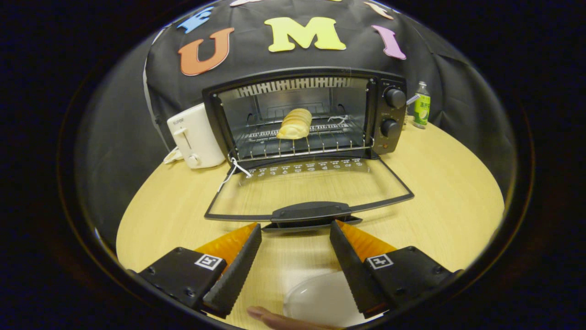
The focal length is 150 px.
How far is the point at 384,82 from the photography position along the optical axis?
0.516 feet

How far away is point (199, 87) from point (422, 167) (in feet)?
2.733

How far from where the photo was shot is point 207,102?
17.1 centimetres

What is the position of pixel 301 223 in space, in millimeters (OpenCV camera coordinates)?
(4, 61, 145)

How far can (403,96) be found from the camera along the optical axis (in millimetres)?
159

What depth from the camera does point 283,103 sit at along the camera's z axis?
381mm

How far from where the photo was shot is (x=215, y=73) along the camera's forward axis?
1.403ft

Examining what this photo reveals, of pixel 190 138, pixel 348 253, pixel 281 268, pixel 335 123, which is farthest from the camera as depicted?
pixel 335 123

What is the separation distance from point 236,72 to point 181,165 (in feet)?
1.513

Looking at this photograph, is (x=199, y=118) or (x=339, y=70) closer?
(x=339, y=70)

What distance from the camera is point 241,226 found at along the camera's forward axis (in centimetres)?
18.4

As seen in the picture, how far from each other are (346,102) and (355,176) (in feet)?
0.622

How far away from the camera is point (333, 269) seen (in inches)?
4.80

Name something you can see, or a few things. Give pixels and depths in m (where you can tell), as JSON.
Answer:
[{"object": "door handle", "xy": [311, 212], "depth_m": 0.142}, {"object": "pale bread roll", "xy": [294, 123], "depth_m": 0.210}, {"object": "wooden table", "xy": [458, 183]}, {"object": "wire rack", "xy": [297, 142]}]

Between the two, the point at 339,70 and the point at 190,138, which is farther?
the point at 190,138

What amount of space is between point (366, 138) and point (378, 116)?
0.052 m

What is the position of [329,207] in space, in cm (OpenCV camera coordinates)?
(3.3, 4.2, 14.4)

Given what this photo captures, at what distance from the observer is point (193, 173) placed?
31.2 cm
